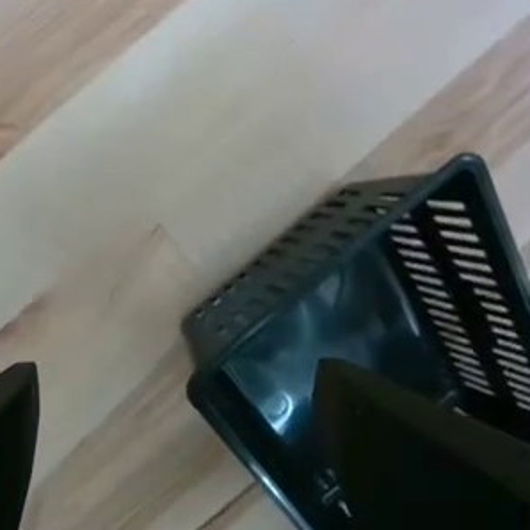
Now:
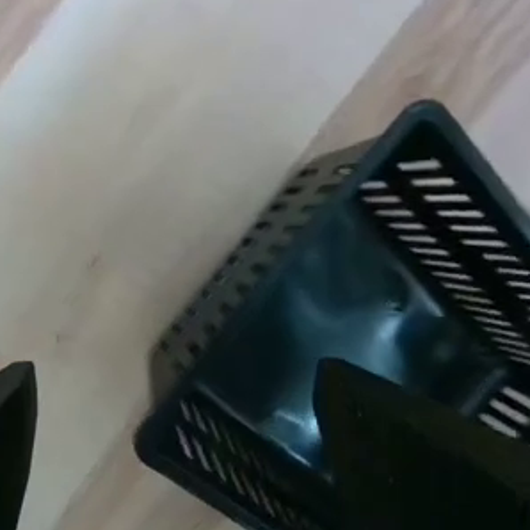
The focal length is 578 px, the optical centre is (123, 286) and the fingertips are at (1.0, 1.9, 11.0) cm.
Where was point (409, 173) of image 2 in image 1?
[434, 210]
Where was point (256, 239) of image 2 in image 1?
[298, 239]
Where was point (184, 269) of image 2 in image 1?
[228, 252]
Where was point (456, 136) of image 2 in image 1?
[486, 186]
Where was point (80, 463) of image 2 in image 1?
[104, 403]
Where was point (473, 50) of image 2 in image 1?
[490, 123]
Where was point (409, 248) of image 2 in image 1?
[410, 274]
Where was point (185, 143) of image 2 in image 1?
[253, 146]
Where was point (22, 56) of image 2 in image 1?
[138, 41]
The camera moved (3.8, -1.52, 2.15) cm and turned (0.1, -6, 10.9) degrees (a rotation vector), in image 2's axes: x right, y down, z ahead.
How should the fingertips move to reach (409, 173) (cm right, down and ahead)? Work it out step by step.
In image 1: (434, 210)
Lens distortion: small
Without the rotation = (434, 210) rotated by (-0.1, 6, -10.9) degrees = (495, 139)
Parallax in x = 495 − 409 = 86 px
Pixels from centre = 495 − 123 = 372 px
Depth = (focal length × move right − pixels from centre × move ahead) / parallax = (578 × 3.8 − 372 × 2.15) / 86 = (2196.4 − 799.8) / 86 = 1396.6 / 86 = 16.2 cm
Right of the camera = (x − centre x) × depth / focal length = (409 − 123) × 16.2 / 578 = 8.0 cm
Down from the camera = (y − centre y) × depth / focal length = (173 − 286) × 16.2 / 578 = -3.2 cm
From the fingertips = (right, down, depth) − fingertips = (8.0, -3.2, 16.2) − (1.0, 1.9, 11.0) = (7.0, -5.1, 5.2) cm
Between the fingers? no
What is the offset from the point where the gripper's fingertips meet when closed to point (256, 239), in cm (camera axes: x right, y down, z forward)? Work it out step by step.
In image 1: (298, 239)
Lens distortion: small
Without the rotation = (298, 239) rotated by (-0.1, 6, -10.9) degrees = (353, 199)
Parallax in x = 353 − 256 = 97 px
Pixels from centre = 353 − 123 = 230 px
Depth = (focal length × move right − pixels from centre × move ahead) / parallax = (578 × 3.8 − 230 × 2.15) / 97 = (2196.4 − 494.5) / 97 = 1701.9 / 97 = 17.5 cm
Right of the camera = (x − centre x) × depth / focal length = (256 − 123) × 17.5 / 578 = 4.0 cm
Down from the camera = (y − centre y) × depth / focal length = (239 − 286) × 17.5 / 578 = -1.4 cm
From the fingertips = (right, down, depth) − fingertips = (4.0, -1.4, 17.5) − (1.0, 1.9, 11.0) = (3.0, -3.3, 6.5) cm
Between the fingers? no
